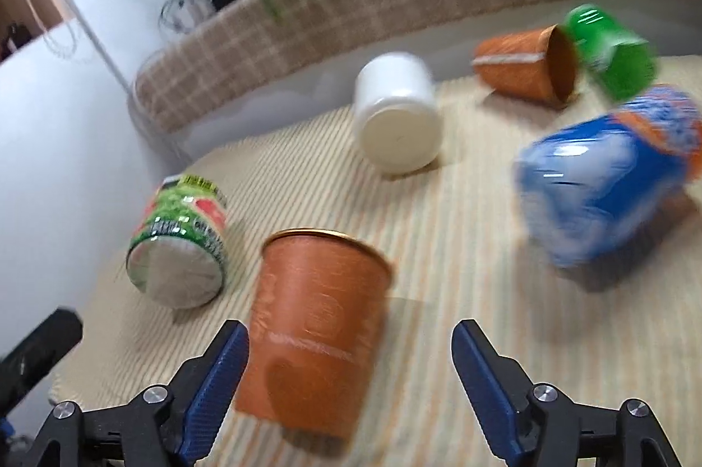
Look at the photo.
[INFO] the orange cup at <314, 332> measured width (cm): 5.8
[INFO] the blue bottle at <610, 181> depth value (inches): 4.4
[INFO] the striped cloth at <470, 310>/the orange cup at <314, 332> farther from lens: striped cloth
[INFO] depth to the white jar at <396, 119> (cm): 23.0
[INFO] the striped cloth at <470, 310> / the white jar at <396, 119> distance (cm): 13.8
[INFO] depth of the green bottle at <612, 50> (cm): 18.7
